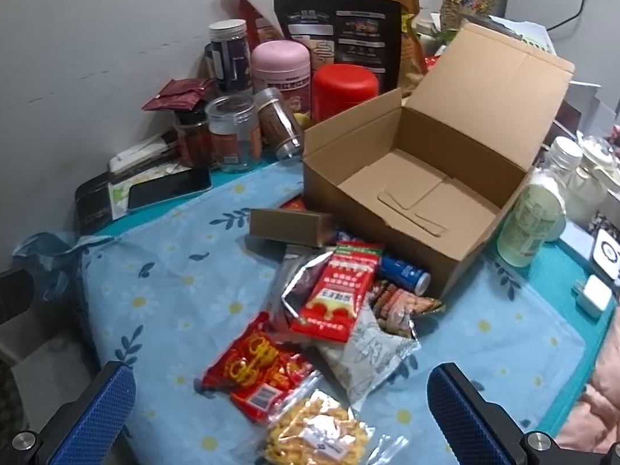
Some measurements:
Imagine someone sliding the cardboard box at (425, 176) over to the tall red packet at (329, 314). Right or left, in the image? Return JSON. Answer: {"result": "left"}
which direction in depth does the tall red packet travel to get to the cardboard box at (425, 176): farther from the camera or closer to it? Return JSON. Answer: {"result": "farther"}
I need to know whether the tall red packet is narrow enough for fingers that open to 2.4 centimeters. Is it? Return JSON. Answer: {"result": false}
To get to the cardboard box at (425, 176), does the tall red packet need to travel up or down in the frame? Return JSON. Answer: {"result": "up"}
